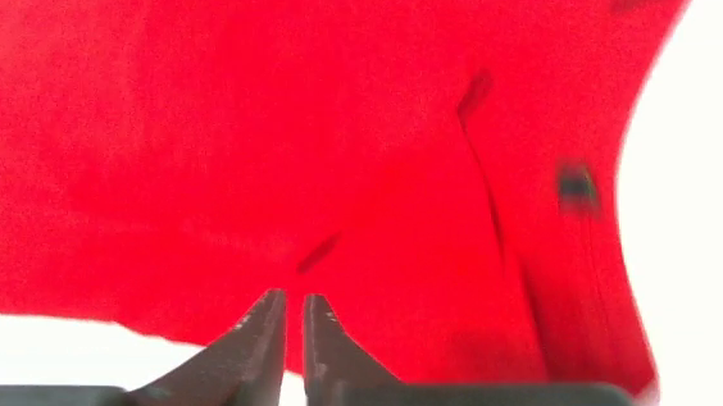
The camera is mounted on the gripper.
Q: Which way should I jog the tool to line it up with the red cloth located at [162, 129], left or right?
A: left
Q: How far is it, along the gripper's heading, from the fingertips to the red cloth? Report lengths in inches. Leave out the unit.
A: 7.3
